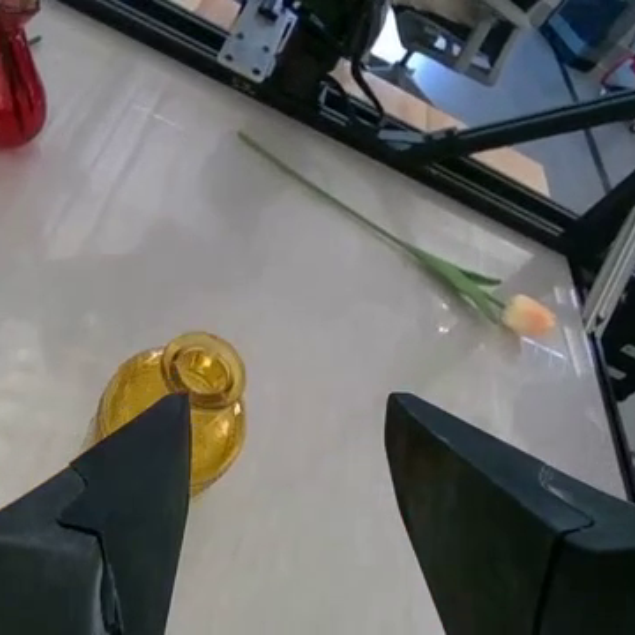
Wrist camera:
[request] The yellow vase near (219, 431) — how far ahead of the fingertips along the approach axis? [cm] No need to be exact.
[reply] The forward offset of the yellow vase near (219, 431) from the gripper's fingertips along the gripper's axis is 11 cm.
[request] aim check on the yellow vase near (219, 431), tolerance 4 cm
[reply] nope
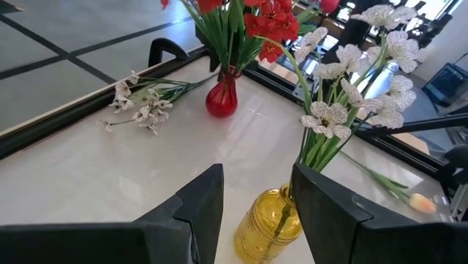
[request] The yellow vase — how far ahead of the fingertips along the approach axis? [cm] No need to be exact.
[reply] The forward offset of the yellow vase from the gripper's fingertips along the gripper's axis is 12 cm.
